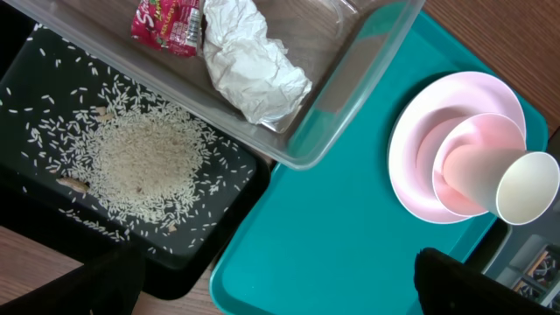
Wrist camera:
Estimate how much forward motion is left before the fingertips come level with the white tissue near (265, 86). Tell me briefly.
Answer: 19.0 centimetres ahead.
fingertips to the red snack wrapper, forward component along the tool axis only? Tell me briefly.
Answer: About 21.4 centimetres along the axis.
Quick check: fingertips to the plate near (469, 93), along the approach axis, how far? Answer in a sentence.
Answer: That'd be 25.9 centimetres.
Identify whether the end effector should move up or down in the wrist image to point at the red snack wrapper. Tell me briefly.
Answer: Up, as the camera sees it.
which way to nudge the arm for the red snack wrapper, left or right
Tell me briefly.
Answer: Left, judging by the image.
